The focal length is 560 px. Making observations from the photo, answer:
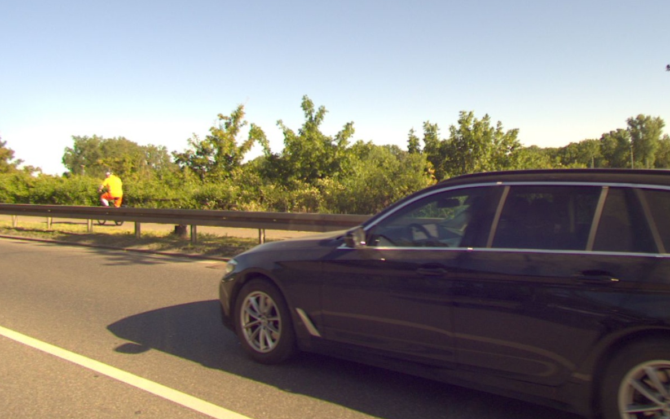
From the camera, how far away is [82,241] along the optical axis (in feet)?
44.4

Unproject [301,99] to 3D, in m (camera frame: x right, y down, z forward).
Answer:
(-1.19, -3.88, 20.34)

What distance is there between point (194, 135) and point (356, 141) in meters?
7.54

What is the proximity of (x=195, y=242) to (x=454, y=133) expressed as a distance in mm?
9105

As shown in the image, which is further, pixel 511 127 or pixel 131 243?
pixel 511 127

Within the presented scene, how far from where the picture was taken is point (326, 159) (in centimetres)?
1710

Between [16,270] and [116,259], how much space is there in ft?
5.19

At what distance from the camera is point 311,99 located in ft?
66.9

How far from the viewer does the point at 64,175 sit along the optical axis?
25.5 metres

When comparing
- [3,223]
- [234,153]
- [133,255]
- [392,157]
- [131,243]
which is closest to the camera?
[133,255]

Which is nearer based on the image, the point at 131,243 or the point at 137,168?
the point at 131,243

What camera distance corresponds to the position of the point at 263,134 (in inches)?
776

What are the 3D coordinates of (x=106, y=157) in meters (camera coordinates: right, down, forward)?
(-12.19, -2.82, 31.57)

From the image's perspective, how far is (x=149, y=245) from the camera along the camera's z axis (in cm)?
1186

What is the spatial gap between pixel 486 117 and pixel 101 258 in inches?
436

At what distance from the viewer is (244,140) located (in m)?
22.7

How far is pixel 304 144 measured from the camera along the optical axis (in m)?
17.5

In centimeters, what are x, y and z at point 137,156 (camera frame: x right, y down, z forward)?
(-1083, -292, 3238)

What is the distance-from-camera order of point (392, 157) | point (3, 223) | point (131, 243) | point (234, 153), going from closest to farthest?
point (131, 243)
point (392, 157)
point (3, 223)
point (234, 153)

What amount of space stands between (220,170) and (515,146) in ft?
37.2

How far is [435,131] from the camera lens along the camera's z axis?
17.0 metres

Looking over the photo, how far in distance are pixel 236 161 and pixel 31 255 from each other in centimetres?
1044

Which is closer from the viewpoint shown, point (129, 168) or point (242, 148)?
point (242, 148)
